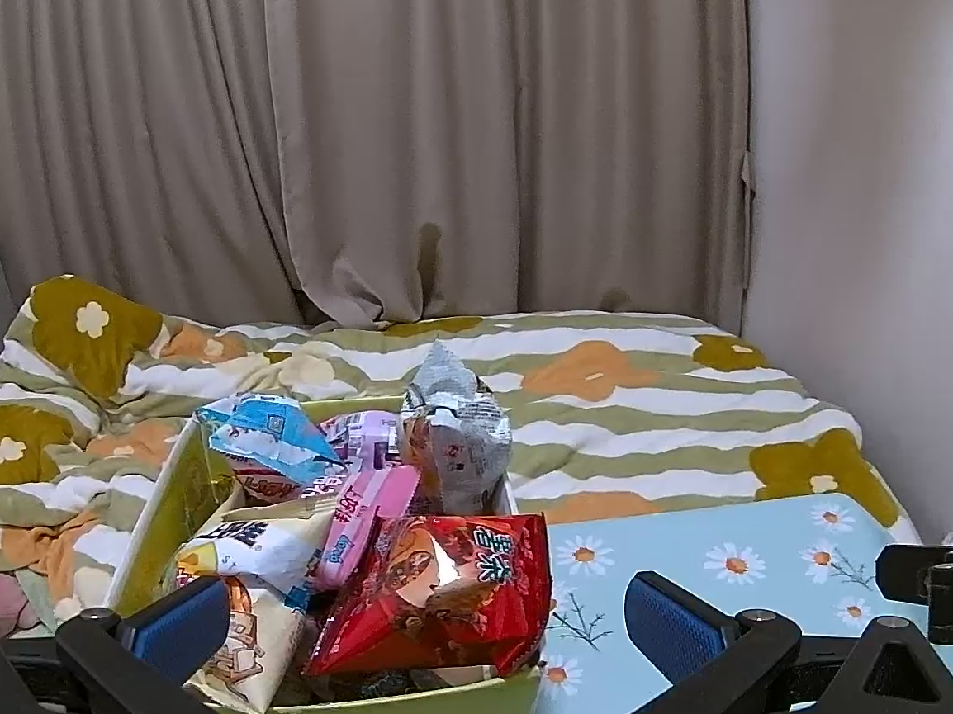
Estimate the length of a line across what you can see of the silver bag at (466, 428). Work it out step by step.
Real size ≈ 7.4 cm
Edges: (399, 429), (509, 428)
Apparent size = √((509 - 399)² + (429 - 428)²) = 110 px
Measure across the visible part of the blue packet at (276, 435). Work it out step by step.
Real size ≈ 6.3 cm
Edges: (233, 471), (303, 413)
Apparent size = √((303 - 233)² + (471 - 413)²) = 91 px
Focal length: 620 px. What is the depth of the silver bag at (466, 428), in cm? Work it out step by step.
Depth = focal length · real size / apparent size = 620 · 7.4 / 110 = 41.7 cm
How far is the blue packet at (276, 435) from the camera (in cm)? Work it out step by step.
Depth = focal length · real size / apparent size = 620 · 6.3 / 91 = 42.9 cm
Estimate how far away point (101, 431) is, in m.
1.14
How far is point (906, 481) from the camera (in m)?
0.97
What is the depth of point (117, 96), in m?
1.23
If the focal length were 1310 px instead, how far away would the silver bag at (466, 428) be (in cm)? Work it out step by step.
Depth = focal length · real size / apparent size = 1310 · 7.4 / 110 = 88.1 cm
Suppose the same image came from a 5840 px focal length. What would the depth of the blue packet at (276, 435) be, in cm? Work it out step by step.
Depth = focal length · real size / apparent size = 5840 · 6.3 / 91 = 404.3 cm
